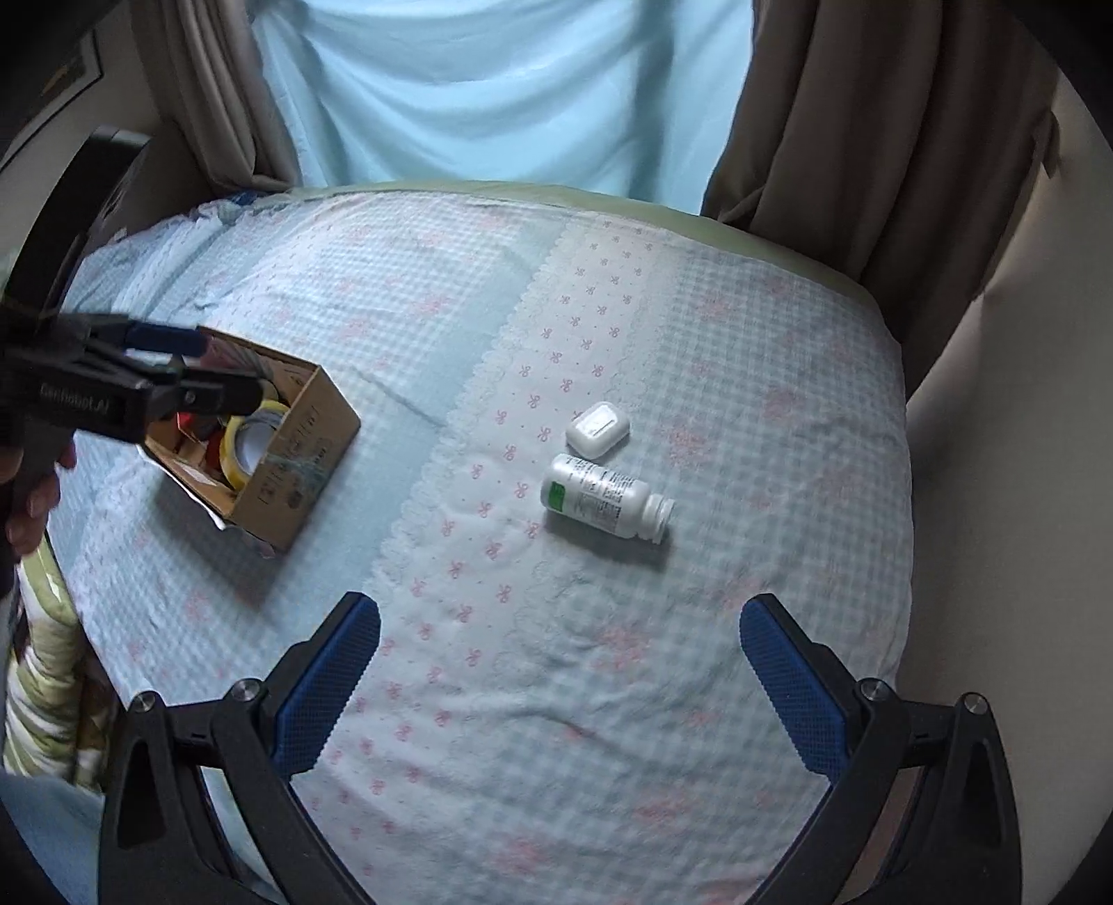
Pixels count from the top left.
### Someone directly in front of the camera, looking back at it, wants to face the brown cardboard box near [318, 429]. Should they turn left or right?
right

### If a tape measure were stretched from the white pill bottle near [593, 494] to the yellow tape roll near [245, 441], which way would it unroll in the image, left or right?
left

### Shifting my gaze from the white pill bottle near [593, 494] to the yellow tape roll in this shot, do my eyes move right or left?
left

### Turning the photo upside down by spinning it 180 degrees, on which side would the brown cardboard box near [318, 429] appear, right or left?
right

